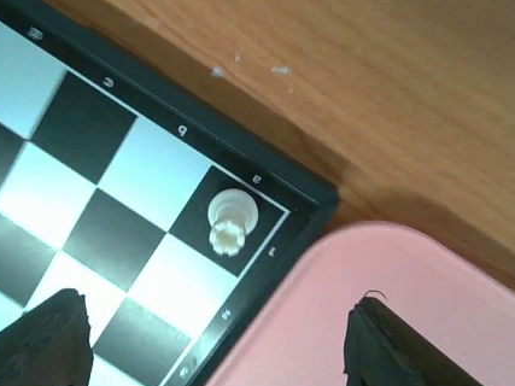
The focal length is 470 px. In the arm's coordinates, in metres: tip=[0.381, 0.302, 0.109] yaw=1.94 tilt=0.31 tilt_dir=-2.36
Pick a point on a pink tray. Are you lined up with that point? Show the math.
Pink tray: at (279, 385)
Where the gripper would land: (244, 234)
Offset right in the picture ≈ 0.012 m
Offset up in the picture ≈ -0.080 m
Picture right, in the arm's axes = (cos(yaw), sin(yaw)) = (cos(1.94), sin(1.94)) = (-0.361, 0.933)
Picture up, in the arm's axes = (-sin(yaw), cos(yaw)) = (-0.933, -0.361)
Move = offset right × picture right + offset up × picture up = 0.012 × (-0.361, 0.933) + (-0.080) × (-0.933, -0.361) = (0.070, 0.040) m
Target = tip + move = (0.381, 0.302) + (0.070, 0.040) = (0.451, 0.342) m
Length of the move = √(0.070² + 0.040²) = 0.081 m
Lined up (within 0.02 m)? 0.081 ≥ 0.02, so no
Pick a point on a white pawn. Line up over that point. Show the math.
White pawn: at (233, 210)
Where the gripper would land: (244, 234)
Offset right in the picture ≈ -0.005 m
Offset up in the picture ≈ 0.003 m
Picture right, in the arm's axes = (cos(yaw), sin(yaw)) = (cos(1.94), sin(1.94)) = (-0.361, 0.933)
Picture up, in the arm's axes = (-sin(yaw), cos(yaw)) = (-0.933, -0.361)
Move = offset right × picture right + offset up × picture up = -0.005 × (-0.361, 0.933) + 0.003 × (-0.933, -0.361) = (-0.001, -0.006) m
Target = tip + move = (0.381, 0.302) + (-0.001, -0.006) = (0.380, 0.296) m
Length of the move = √((-0.001)² + (-0.006)²) = 0.006 m
Lined up already (within 0.02 m)? 0.006 < 0.02, so yes
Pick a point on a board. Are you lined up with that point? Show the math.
Board: at (16, 164)
Where the gripper would land: (244, 234)
Offset right in the picture ≈ -0.089 m
Offset up in the picture ≈ 0.015 m
Picture right, in the arm's axes = (cos(yaw), sin(yaw)) = (cos(1.94), sin(1.94)) = (-0.361, 0.933)
Picture up, in the arm's axes = (-sin(yaw), cos(yaw)) = (-0.933, -0.361)
Move = offset right × picture right + offset up × picture up = -0.089 × (-0.361, 0.933) + 0.015 × (-0.933, -0.361) = (0.018, -0.088) m
Target = tip + move = (0.381, 0.302) + (0.018, -0.088) = (0.399, 0.214) m
Length of the move = √(0.018² + (-0.088)²) = 0.090 m
Lined up (within 0.02 m)? 0.090 ≥ 0.02, so no
